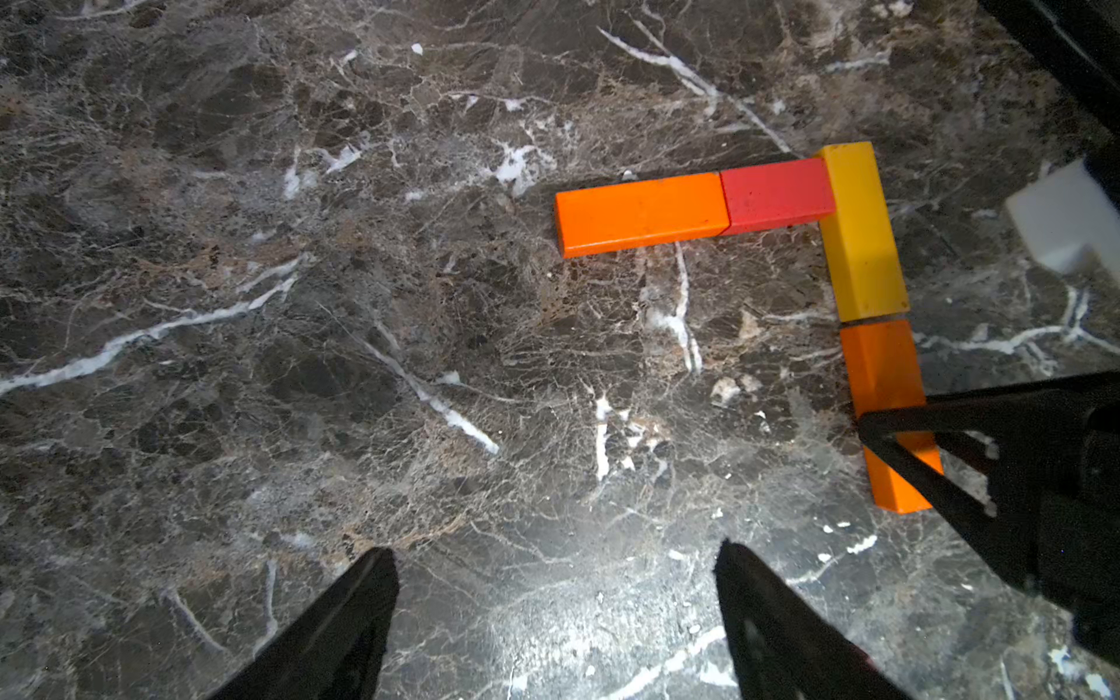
The estimate for the length of the yellow bar at pixel (861, 251) is 9 cm.
To grasp the orange block at pixel (616, 217), the gripper must open about 3 cm.
The yellow bar at pixel (861, 251) is at a depth of 21 cm.
The straight-line distance between the yellow bar at pixel (861, 251) and the orange block at pixel (616, 217) is 13 cm.
Taking its longest dimension, the orange block at pixel (616, 217) measures about 9 cm.
